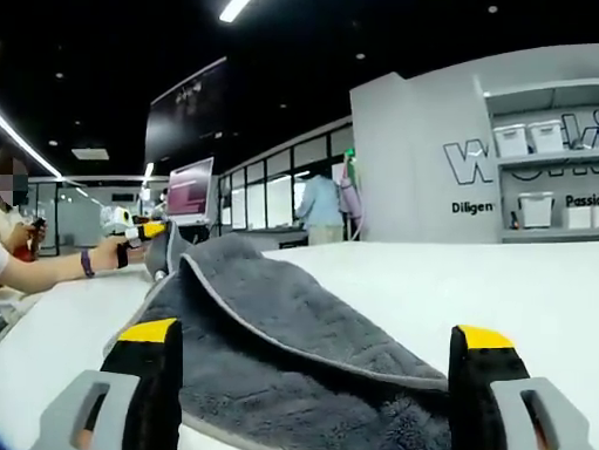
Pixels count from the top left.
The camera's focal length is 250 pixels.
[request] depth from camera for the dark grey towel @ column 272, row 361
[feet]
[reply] 0.6
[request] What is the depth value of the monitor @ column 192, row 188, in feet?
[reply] 3.1
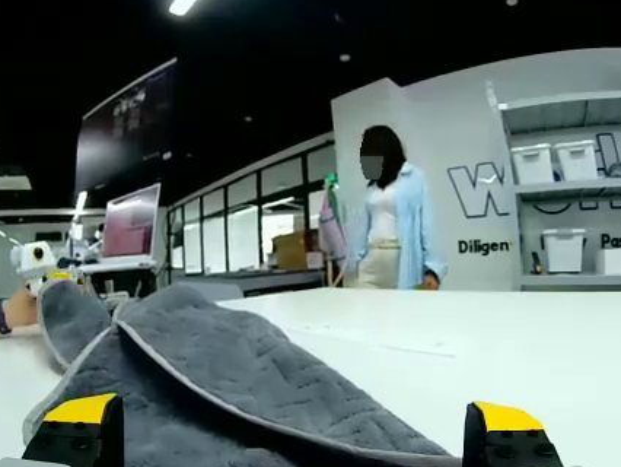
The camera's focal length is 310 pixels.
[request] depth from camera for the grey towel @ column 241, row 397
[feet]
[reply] 0.6
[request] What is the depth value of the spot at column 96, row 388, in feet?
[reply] 0.6
